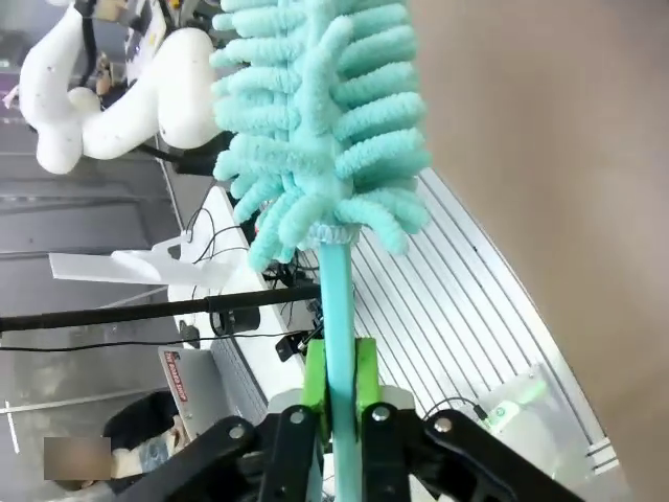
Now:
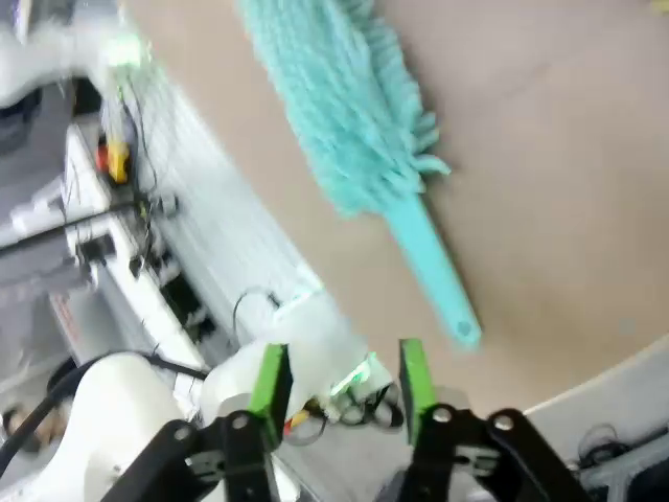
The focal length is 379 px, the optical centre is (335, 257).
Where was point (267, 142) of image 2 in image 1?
[576, 273]
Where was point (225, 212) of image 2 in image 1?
[421, 314]
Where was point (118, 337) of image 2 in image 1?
[225, 409]
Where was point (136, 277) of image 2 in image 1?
[283, 357]
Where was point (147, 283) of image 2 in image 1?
[297, 365]
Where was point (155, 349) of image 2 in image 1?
hidden
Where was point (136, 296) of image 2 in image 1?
[273, 376]
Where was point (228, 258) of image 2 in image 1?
[410, 360]
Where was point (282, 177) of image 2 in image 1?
[585, 307]
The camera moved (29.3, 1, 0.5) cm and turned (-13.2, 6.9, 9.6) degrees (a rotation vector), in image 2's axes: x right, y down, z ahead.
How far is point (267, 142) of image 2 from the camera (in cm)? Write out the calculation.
Same point in image 1: (576, 273)
Lens distortion: too large to triangulate
Depth by eye ≈ 38.5 cm
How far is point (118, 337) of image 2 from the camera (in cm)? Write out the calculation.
Same point in image 1: (225, 409)
Lens distortion: too large to triangulate
Depth by eye ≈ 101.7 cm
